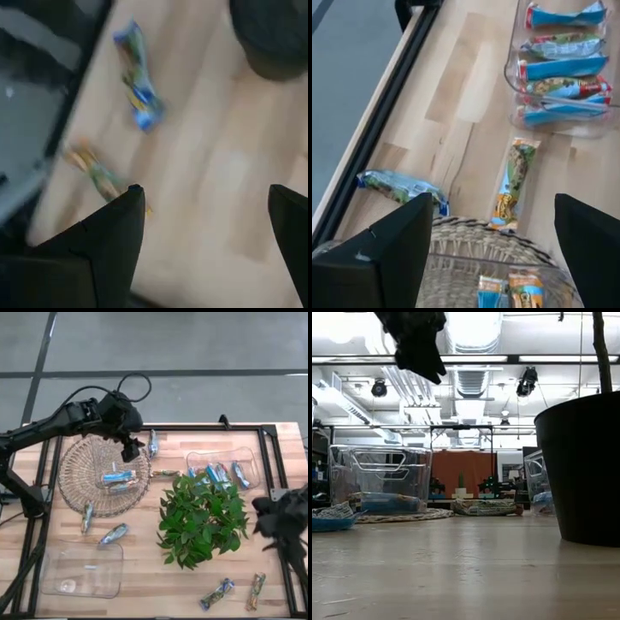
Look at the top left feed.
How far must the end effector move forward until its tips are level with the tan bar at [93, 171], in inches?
8.2

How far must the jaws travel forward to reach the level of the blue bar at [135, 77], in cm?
23.4

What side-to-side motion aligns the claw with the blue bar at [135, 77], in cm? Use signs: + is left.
+7.0

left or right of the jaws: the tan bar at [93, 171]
left

